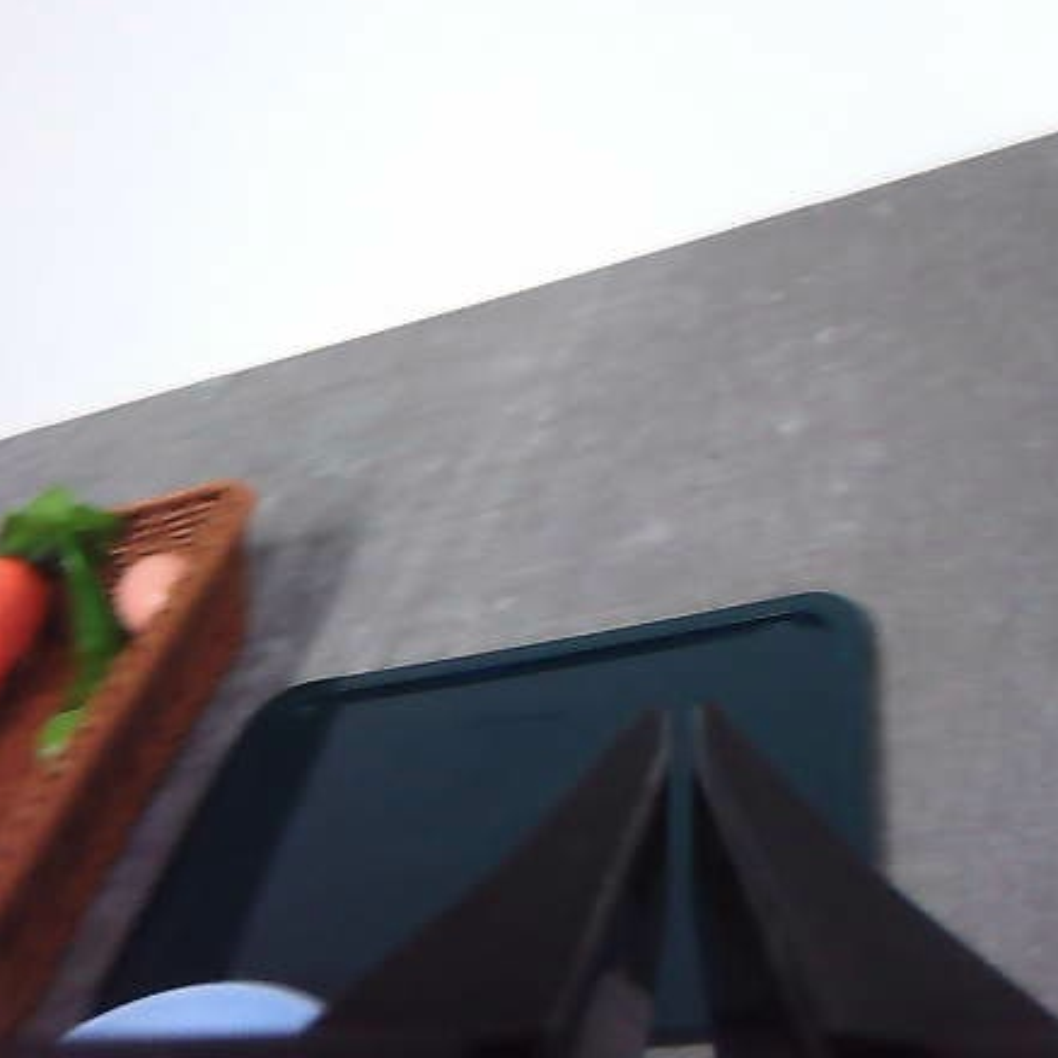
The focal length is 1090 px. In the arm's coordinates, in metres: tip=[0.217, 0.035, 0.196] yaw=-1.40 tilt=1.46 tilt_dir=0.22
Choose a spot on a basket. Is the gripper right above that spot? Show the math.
Basket: pixel (30, 834)
Where the gripper would land: below the image
Error right in the image ~ -0.275 m
Error up in the image ~ 0.170 m
Image right, in the arm's axes = (cos(yaw), sin(yaw)) = (cos(-1.40), sin(-1.40)) = (0.170, -0.985)
Image up, in the arm's axes = (-sin(yaw), cos(yaw)) = (0.985, 0.170)
Move = error right * image right + error up * image up = -0.275 * (0.170, -0.985) + 0.170 * (0.985, 0.170) = (0.121, 0.300) m
Target = tip + move = (0.217, 0.035) + (0.121, 0.300) = (0.338, 0.335) m
Distance to move = sqrt(0.121**2 + 0.300**2) = 0.323 m
Lined up (within 0.02 m)? 0.323 >= 0.02, so no
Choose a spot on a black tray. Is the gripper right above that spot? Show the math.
Black tray: pixel (373, 793)
Where the gripper would land: below the image
Error right in the image ~ -0.187 m
Error up in the image ~ 0.209 m
Image right, in the arm's axes = (cos(yaw), sin(yaw)) = (cos(-1.40), sin(-1.40)) = (0.170, -0.985)
Image up, in the arm's axes = (-sin(yaw), cos(yaw)) = (0.985, 0.170)
Move = error right * image right + error up * image up = -0.187 * (0.170, -0.985) + 0.209 * (0.985, 0.170) = (0.174, 0.220) m
Target = tip + move = (0.217, 0.035) + (0.174, 0.220) = (0.391, 0.255) m
Distance to move = sqrt(0.174**2 + 0.220**2) = 0.280 m
Lined up (within 0.02 m)? 0.280 >= 0.02, so no
